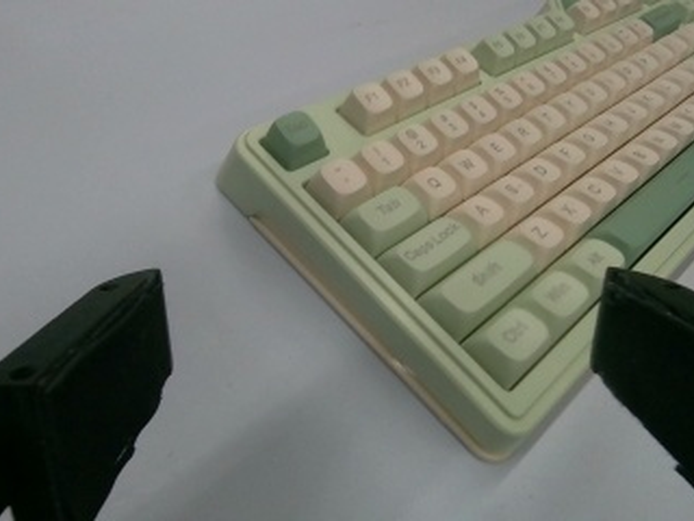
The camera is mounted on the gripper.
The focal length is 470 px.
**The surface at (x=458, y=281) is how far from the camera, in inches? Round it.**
~6 inches.

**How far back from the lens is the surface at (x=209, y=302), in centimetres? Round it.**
~16 centimetres.

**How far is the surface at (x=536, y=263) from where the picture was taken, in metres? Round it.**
~0.16 metres.

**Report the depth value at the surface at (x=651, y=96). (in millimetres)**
~232 millimetres.

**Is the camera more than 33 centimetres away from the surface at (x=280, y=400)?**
No.

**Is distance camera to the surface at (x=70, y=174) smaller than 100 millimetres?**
No.

